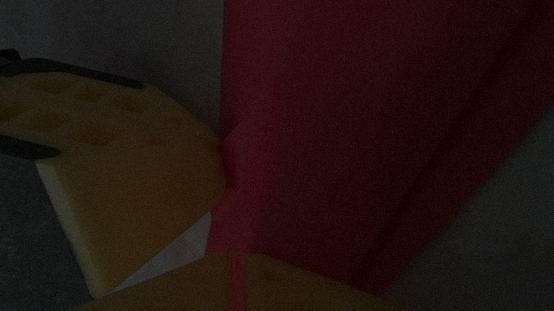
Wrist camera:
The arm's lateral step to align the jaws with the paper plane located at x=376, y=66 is 2.4 cm right.
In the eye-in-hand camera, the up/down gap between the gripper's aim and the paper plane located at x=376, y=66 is 4.8 cm up.
